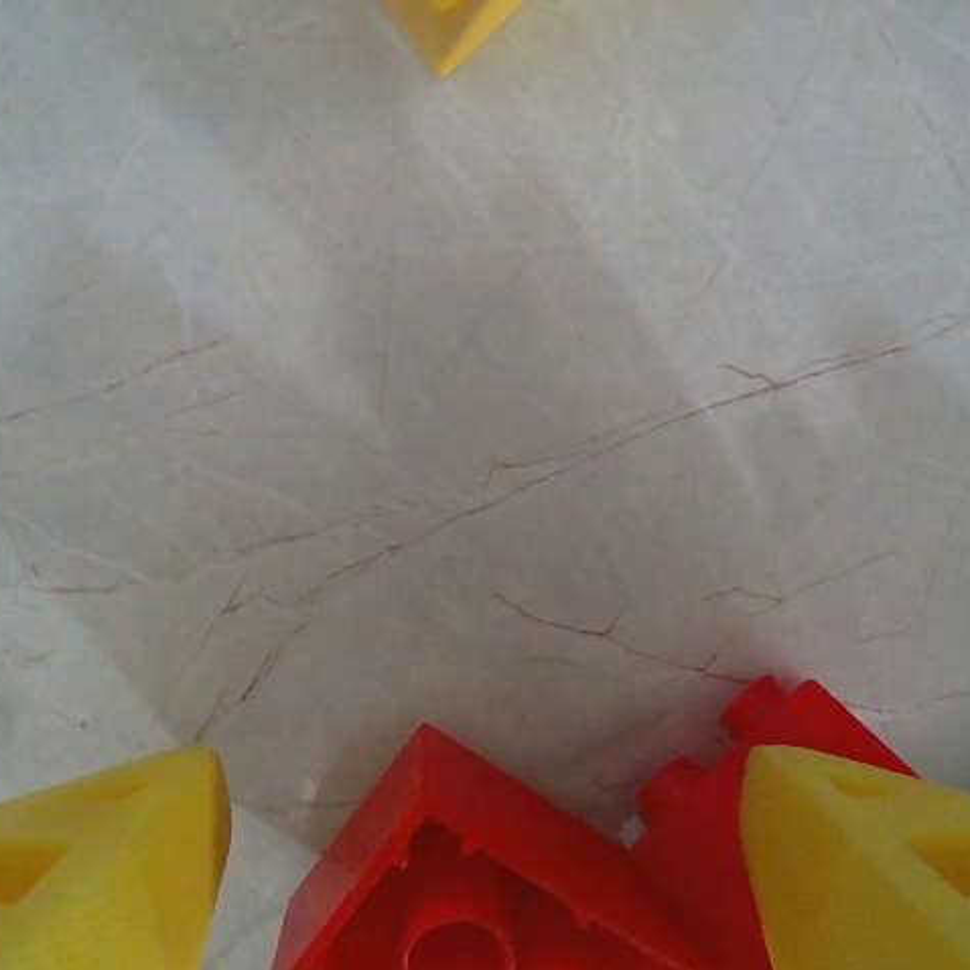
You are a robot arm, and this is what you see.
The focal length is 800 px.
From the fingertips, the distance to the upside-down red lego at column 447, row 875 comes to 1.1 centimeters.
